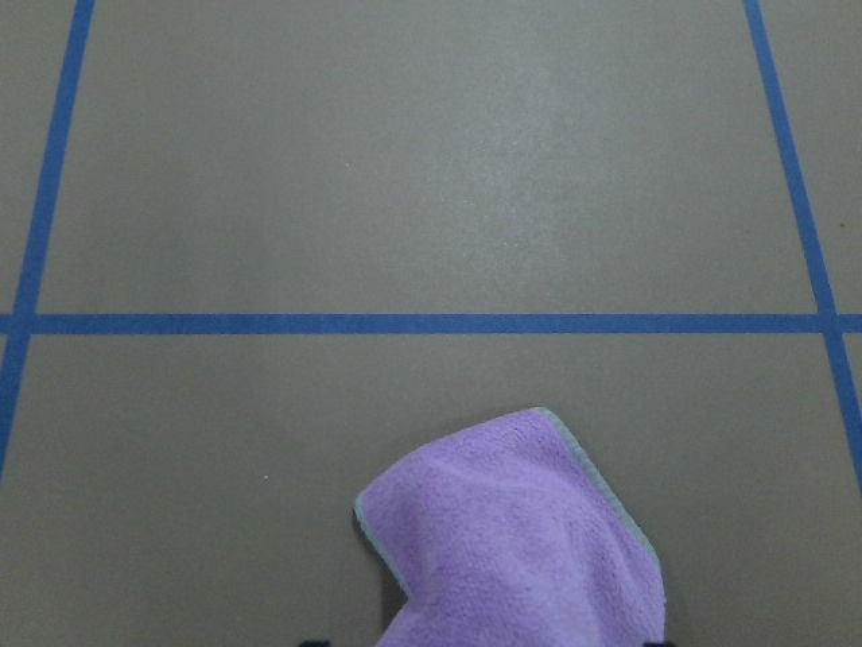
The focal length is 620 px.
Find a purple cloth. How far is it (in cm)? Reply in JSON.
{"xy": [509, 545], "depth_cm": 20.9}
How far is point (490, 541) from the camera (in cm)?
20.8
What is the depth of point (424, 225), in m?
0.319
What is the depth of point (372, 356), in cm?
29.4
